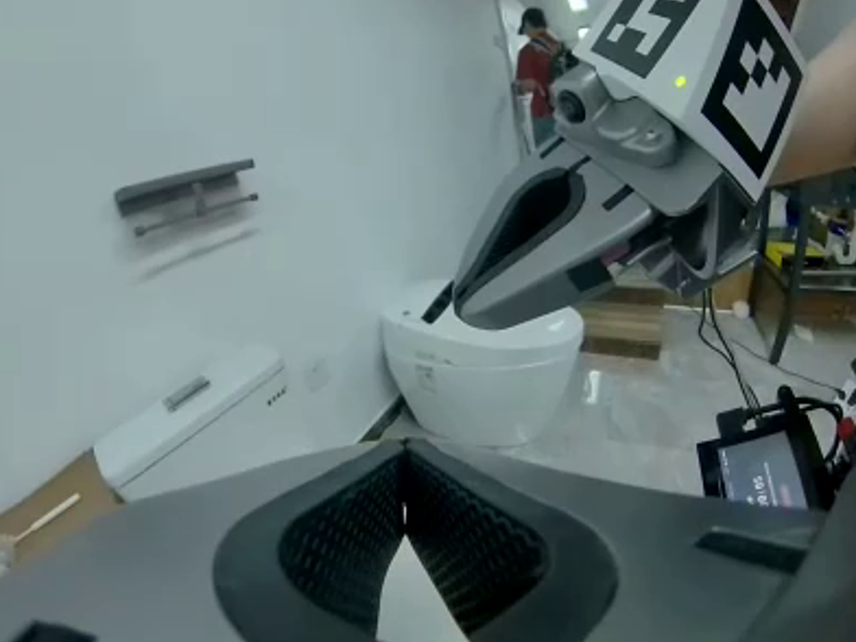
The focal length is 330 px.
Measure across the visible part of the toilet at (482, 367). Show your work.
Actual size ≈ 61.2 cm
Opposite edges: (385, 345), (564, 386)
Size in the image = √((564 − 385)² + (386 − 345)²) = 184 px
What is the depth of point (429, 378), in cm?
106.2
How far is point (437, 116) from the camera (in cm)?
155.2
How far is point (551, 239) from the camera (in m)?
0.140
